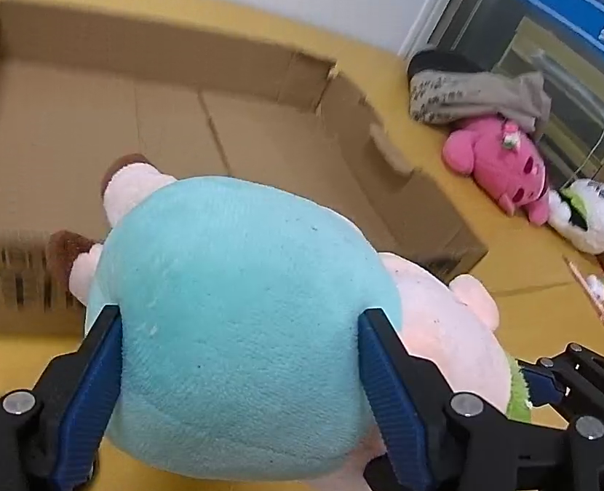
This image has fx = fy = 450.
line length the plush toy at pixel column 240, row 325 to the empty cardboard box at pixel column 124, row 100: 40.1 centimeters.
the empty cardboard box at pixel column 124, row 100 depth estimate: 42.3 centimeters.
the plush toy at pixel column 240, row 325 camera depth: 10.3 centimeters.
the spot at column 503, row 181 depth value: 65.8 centimeters.
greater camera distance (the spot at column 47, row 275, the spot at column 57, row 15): The spot at column 57, row 15.
